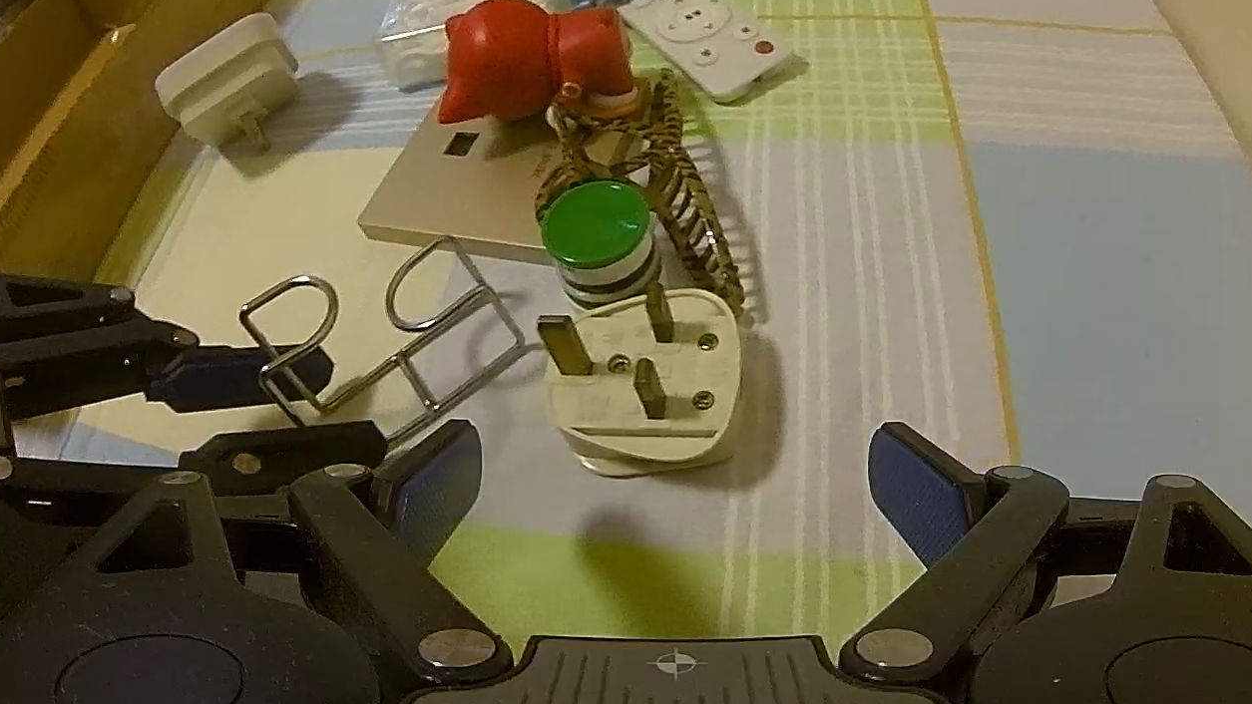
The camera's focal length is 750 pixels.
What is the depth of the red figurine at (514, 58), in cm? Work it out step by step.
Physical span ≈ 6.4 cm
Edge pixels: (448, 61), (628, 53)
Apparent span = √((628 - 448)² + (61 - 53)²) = 180 px
Distance from the camera = focal length · physical span / apparent span = 750 · 6.4 / 180 = 26.7 cm
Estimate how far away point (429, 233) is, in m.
0.249
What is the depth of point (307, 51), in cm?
36.3
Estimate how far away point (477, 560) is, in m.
0.179
